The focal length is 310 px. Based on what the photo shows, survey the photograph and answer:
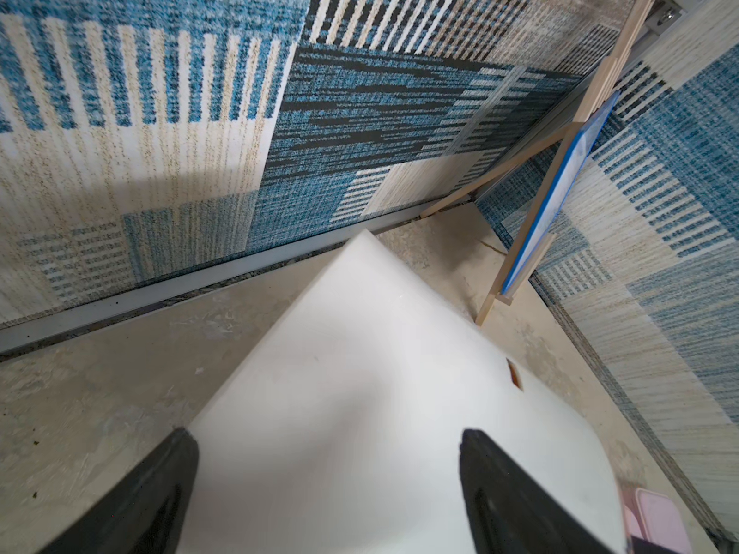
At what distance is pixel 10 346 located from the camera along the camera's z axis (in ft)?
0.78

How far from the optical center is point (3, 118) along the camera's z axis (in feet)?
0.47

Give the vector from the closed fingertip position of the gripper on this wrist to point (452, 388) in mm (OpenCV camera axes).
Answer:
(49, -1, 52)

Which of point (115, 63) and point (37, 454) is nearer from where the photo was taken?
point (115, 63)

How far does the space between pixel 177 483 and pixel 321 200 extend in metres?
0.36

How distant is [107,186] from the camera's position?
0.685 ft

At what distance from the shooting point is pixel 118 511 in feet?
0.19

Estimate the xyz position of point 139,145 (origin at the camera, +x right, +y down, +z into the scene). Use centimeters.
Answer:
(-16.4, -8.8, 20.0)

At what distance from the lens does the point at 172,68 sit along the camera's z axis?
175 mm

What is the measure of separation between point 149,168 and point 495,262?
58.2 centimetres

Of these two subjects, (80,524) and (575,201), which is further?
(575,201)

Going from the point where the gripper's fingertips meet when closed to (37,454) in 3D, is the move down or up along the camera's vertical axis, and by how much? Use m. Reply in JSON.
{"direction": "down", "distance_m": 0.087}

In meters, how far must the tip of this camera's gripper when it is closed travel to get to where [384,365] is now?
0.04

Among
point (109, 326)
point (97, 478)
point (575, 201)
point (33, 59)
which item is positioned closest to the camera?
point (33, 59)

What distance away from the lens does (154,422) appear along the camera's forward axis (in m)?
0.27

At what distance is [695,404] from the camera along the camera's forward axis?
23.91 inches

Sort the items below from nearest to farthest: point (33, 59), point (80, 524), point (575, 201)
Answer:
point (80, 524)
point (33, 59)
point (575, 201)

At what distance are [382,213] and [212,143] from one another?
368mm

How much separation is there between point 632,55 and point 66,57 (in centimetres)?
69.0

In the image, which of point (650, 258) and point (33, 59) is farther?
point (650, 258)

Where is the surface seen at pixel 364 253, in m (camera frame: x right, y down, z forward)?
(-0.004, -0.012, 0.159)

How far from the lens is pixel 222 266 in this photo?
37.6 centimetres

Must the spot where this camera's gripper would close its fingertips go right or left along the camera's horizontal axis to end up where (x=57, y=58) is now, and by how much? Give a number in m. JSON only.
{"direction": "left", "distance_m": 0.150}

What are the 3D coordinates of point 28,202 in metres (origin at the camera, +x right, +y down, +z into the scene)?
(-0.232, -0.047, 0.183)

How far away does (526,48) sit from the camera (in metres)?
0.39

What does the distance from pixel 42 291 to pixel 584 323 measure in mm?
857
